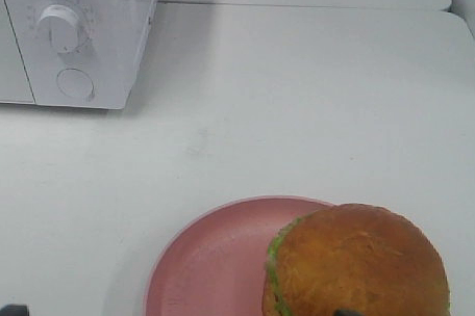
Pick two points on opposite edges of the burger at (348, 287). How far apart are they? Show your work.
Physical span ≈ 11.6 cm
Opposite edges: (263, 305), (444, 269)
Span in pixels = √((444 - 263)² + (305 - 269)²) = 185 px
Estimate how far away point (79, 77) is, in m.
0.492
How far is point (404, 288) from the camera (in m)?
0.271
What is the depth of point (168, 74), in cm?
57.9
